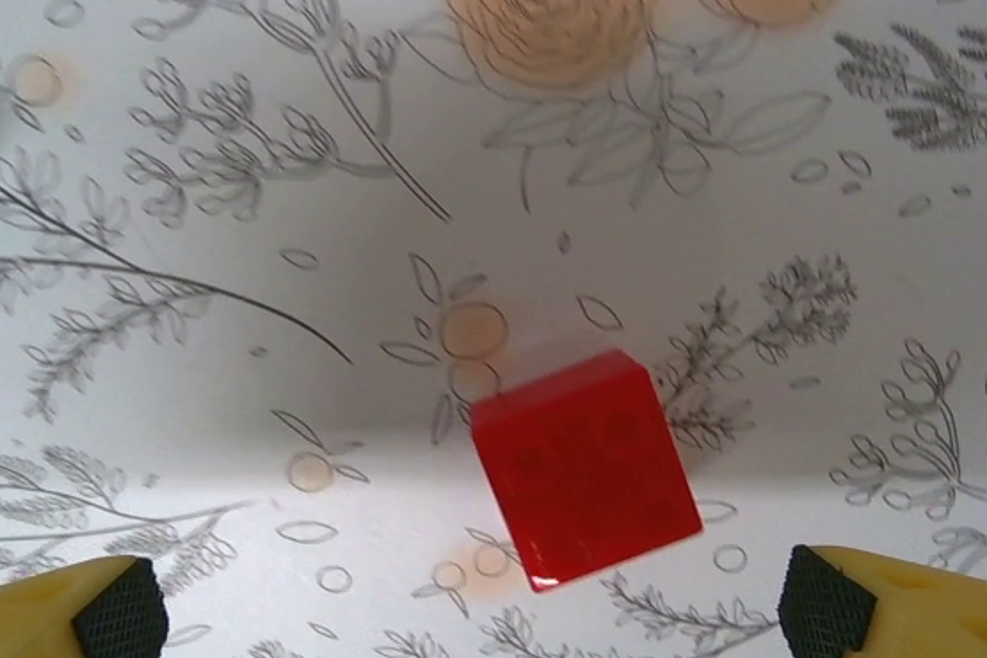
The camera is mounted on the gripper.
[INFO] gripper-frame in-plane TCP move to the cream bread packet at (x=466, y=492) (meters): Not in this picture
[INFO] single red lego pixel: (x=584, y=466)
